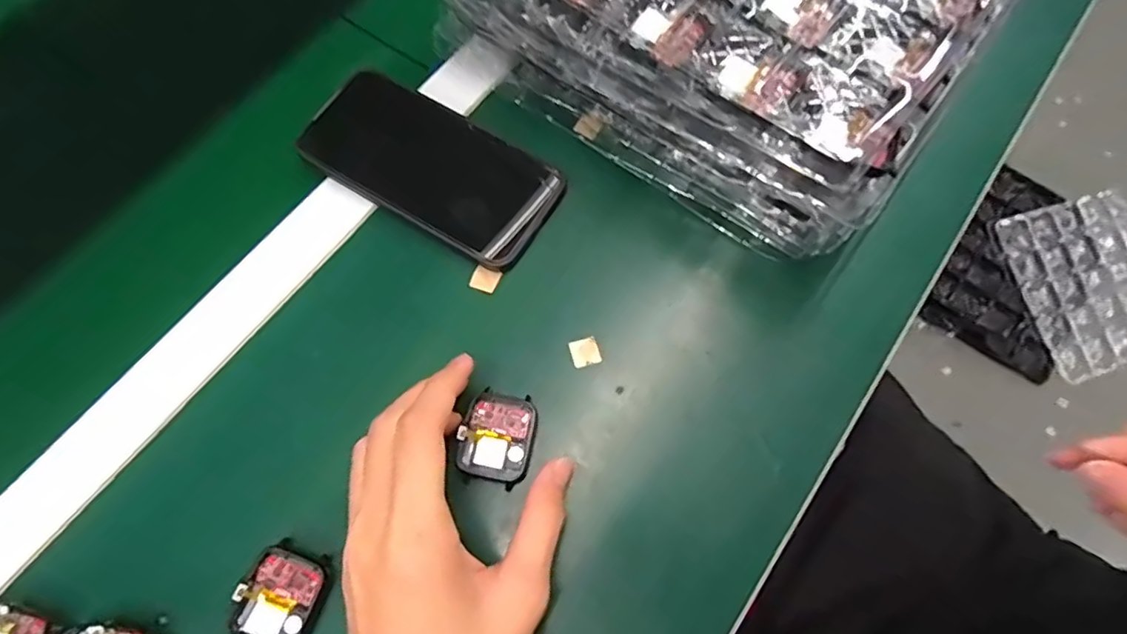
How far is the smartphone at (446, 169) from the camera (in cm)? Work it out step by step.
Edges: (324, 106), (538, 229)
Actual size across the line of sight ≈ 15.3 cm
Size in pixels = √((538 − 324)² + (229 − 106)²) = 247 px
Focal length ≈ 570 px
Distance = focal length × actual size ÷ size in pixels = 570 × 15.3 ÷ 247 = 35.3 cm
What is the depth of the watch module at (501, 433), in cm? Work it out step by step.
Edges: (526, 395), (506, 490)
Actual size across the line of sight ≈ 5.1 cm
Size in pixels = √((526 − 506)² + (490 − 395)²) = 97 px
Distance = focal length × actual size ÷ size in pixels = 570 × 5.1 ÷ 97 = 30.0 cm
